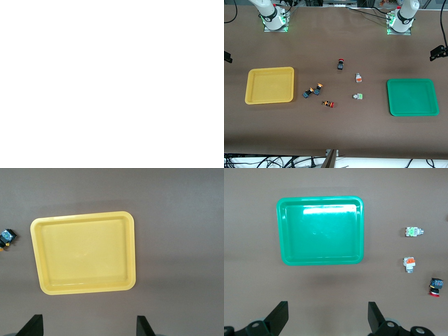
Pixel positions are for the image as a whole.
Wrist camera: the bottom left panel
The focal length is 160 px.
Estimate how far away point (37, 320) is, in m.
0.136
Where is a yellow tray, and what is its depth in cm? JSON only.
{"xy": [84, 253], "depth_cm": 55.4}
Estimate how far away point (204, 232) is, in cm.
53.1
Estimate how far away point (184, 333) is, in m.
0.619
